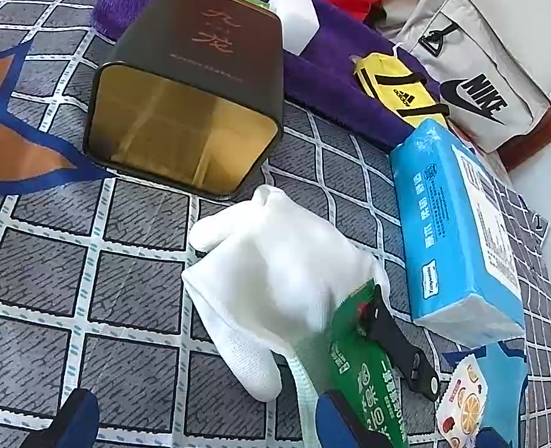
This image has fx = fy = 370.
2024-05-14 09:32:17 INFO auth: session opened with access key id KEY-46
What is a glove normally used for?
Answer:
It is worn to cover and protect the hand.
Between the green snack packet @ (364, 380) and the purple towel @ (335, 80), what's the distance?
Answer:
0.208 metres.
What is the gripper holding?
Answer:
The gripper does not appear to be holding anything.
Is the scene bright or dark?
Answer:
The scene is brightly lit.
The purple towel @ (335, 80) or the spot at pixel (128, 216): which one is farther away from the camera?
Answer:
The purple towel @ (335, 80).
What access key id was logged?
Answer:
The logged access key id is KEY-46.
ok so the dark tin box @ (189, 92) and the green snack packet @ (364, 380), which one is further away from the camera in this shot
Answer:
The green snack packet.
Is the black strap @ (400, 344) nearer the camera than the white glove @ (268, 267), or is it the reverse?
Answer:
The white glove.
